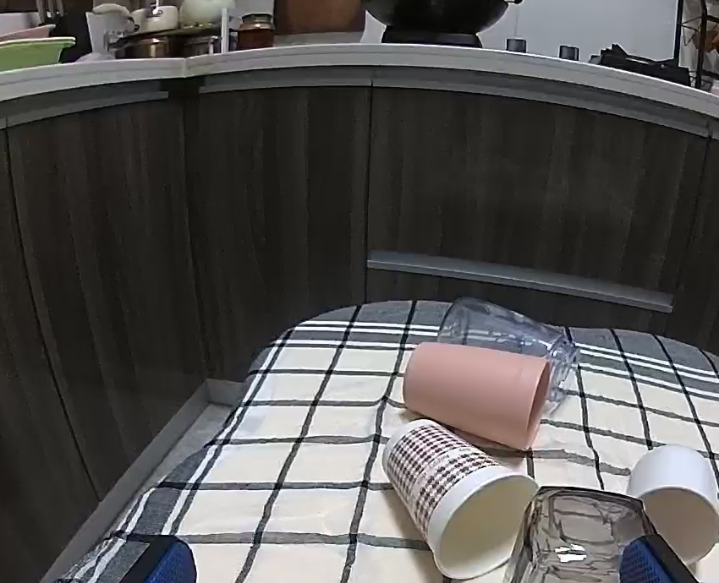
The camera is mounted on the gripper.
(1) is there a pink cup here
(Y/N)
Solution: Y.
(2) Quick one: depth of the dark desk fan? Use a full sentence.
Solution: I don't see the dark desk fan anywhere in the frame.
